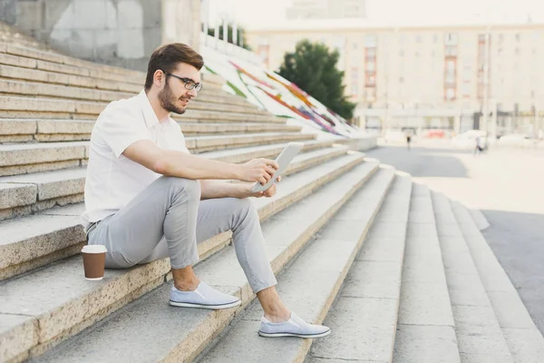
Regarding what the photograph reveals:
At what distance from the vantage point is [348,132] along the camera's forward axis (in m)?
31.8

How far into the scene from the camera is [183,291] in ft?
10.4

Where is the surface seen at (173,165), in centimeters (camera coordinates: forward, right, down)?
(292, -43, -7)

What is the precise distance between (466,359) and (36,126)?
3.53 m

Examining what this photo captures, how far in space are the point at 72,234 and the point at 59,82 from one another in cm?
429

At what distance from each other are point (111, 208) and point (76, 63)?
6376 millimetres

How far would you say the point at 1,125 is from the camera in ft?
15.4

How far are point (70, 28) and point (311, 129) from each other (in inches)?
383

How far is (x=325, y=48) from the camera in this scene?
138 feet

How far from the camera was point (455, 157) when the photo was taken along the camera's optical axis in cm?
3127

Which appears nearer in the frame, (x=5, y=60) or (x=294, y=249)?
(x=294, y=249)

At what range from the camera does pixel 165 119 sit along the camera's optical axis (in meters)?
3.29

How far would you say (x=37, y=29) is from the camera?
40.0ft

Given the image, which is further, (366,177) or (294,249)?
(366,177)

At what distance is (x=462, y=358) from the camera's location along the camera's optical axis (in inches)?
170

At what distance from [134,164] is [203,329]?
84cm

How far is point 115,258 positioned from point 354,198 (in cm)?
628

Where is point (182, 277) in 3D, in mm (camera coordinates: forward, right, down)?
(3168, -426, 456)

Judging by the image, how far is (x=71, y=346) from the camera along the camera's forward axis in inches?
102

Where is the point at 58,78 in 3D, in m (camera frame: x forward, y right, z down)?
(7.20, -2.31, -1.11)

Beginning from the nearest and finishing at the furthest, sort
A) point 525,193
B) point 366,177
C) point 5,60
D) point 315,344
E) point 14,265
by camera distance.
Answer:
point 14,265, point 315,344, point 5,60, point 366,177, point 525,193

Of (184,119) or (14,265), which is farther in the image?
(184,119)

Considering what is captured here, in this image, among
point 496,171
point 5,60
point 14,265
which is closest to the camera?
point 14,265
